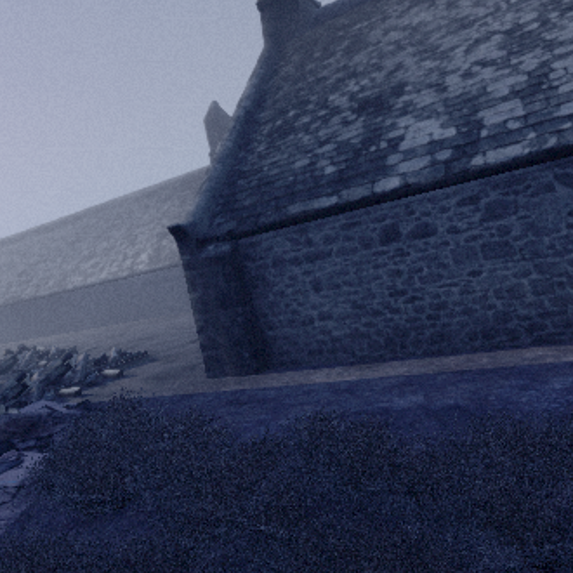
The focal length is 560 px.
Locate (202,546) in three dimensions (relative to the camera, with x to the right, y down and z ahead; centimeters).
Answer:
(-62, 180, 409)

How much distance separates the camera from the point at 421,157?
9841mm

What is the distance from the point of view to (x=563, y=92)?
9177 millimetres

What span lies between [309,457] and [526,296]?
17.4 ft

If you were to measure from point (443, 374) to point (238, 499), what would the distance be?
4.61 m

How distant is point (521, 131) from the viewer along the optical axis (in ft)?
29.8

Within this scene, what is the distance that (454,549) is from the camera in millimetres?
3650

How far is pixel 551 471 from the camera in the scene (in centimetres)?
458

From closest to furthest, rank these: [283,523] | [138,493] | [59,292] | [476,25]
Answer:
[283,523] < [138,493] < [476,25] < [59,292]

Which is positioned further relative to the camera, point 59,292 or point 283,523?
point 59,292

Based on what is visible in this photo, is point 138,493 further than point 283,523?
Yes

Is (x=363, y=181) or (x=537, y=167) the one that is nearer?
(x=537, y=167)

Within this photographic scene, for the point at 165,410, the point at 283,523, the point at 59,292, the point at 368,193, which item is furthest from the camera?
the point at 59,292

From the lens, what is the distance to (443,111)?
1031 centimetres

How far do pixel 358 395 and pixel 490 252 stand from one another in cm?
317

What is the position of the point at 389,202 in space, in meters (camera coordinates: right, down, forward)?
(1.75, -1.52, 9.93)

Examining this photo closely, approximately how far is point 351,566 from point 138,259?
32594 mm

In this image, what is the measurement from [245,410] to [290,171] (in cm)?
515

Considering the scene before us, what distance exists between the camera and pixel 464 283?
9.61 meters

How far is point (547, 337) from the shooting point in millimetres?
9234

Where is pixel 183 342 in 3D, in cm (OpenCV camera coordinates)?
(-352, 181, 1852)

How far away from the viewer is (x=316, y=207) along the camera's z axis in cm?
1029

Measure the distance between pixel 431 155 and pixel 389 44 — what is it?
455cm
